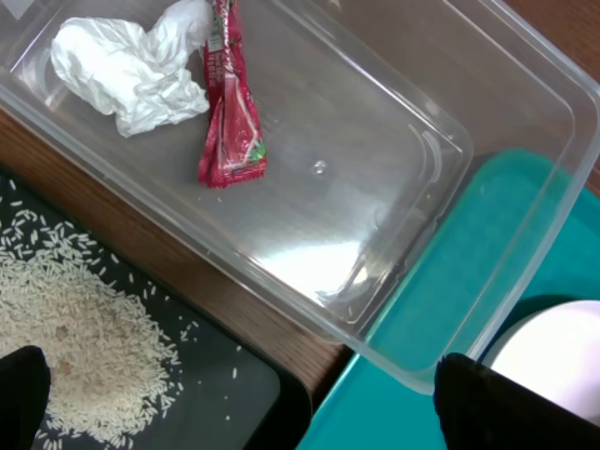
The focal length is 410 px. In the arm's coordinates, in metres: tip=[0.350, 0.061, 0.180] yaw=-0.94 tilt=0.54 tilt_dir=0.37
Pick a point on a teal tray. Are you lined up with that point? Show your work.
Teal tray: at (374, 414)
Going straight down, the gripper lands at: (200, 293)
Error right in the image ≈ 0.124 m
Error up in the image ≈ -0.086 m
Image right, in the arm's axes = (cos(yaw), sin(yaw)) = (cos(-0.94), sin(-0.94)) = (0.590, -0.808)
Image up, in the arm's axes = (-sin(yaw), cos(yaw)) = (0.808, 0.590)
Move = error right × image right + error up × image up = 0.124 × (0.590, -0.808) + (-0.086) × (0.808, 0.590) = (0.004, -0.151) m
New position = tip + move = (0.350, 0.061) + (0.004, -0.151) = (0.354, -0.090) m
Length of the move = √(0.004² + (-0.151)²) = 0.151 m
Lined up (within 0.02 m)? 0.151 ≥ 0.02, so no
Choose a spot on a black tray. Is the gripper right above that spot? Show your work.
Black tray: at (269, 393)
Going straight down, the gripper lands at: (200, 293)
Error right in the image ≈ 0.048 m
Error up in the image ≈ -0.068 m
Image right, in the arm's axes = (cos(yaw), sin(yaw)) = (cos(-0.94), sin(-0.94)) = (0.590, -0.808)
Image up, in the arm's axes = (-sin(yaw), cos(yaw)) = (0.808, 0.590)
Move = error right × image right + error up × image up = 0.048 × (0.590, -0.808) + (-0.068) × (0.808, 0.590) = (-0.027, -0.079) m
New position = tip + move = (0.350, 0.061) + (-0.027, -0.079) = (0.323, -0.018) m
Length of the move = √((-0.027)² + (-0.079)²) = 0.083 m
Lined up (within 0.02 m)? 0.083 ≥ 0.02, so no
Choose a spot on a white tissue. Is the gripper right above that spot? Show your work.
White tissue: at (119, 63)
Going straight down, the gripper lands at: (200, 293)
Error right in the image ≈ -0.050 m
Error up in the image ≈ 0.130 m
Image right, in the arm's axes = (cos(yaw), sin(yaw)) = (cos(-0.94), sin(-0.94)) = (0.590, -0.808)
Image up, in the arm's axes = (-sin(yaw), cos(yaw)) = (0.808, 0.590)
Move = error right × image right + error up × image up = -0.050 × (0.590, -0.808) + 0.130 × (0.808, 0.590) = (0.076, 0.117) m
New position = tip + move = (0.350, 0.061) + (0.076, 0.117) = (0.426, 0.178) m
Length of the move = √(0.076² + 0.117²) = 0.140 m
Lined up (within 0.02 m)? 0.140 ≥ 0.02, so no
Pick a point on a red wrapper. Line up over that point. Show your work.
Red wrapper: at (235, 155)
Going straight down, the gripper lands at: (200, 293)
Error right in the image ≈ 0.017 m
Error up in the image ≈ 0.088 m
Image right, in the arm's axes = (cos(yaw), sin(yaw)) = (cos(-0.94), sin(-0.94)) = (0.590, -0.808)
Image up, in the arm's axes = (-sin(yaw), cos(yaw)) = (0.808, 0.590)
Move = error right × image right + error up × image up = 0.017 × (0.590, -0.808) + 0.088 × (0.808, 0.590) = (0.081, 0.038) m
New position = tip + move = (0.350, 0.061) + (0.081, 0.038) = (0.431, 0.099) m
Length of the move = √(0.081² + 0.038²) = 0.089 m
Lined up before the move (within 0.02 m)? 0.089 ≥ 0.02, so no
